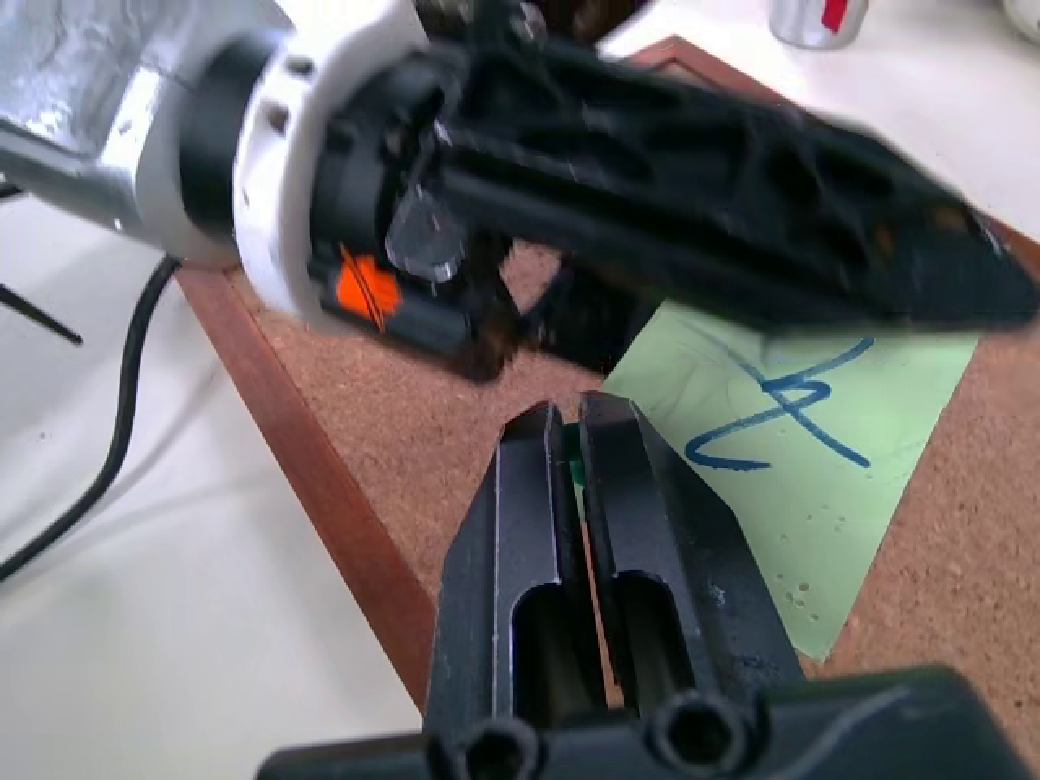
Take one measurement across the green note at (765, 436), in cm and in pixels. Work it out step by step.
True size ≈ 4.8 cm
Opposite edges: (618, 366), (897, 499)
Size in the image = sqrt((897 - 618)^2 + (499 - 366)^2) = 309 px
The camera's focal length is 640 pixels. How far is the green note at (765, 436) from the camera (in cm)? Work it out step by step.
Depth = focal length * true size / size in the image = 640 * 4.8 / 309 = 9.9 cm
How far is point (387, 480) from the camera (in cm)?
21.5
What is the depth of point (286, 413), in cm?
22.8
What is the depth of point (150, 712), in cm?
18.1
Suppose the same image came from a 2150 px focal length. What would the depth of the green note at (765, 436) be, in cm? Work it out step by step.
Depth = focal length * true size / size in the image = 2150 * 4.8 / 309 = 33.4 cm
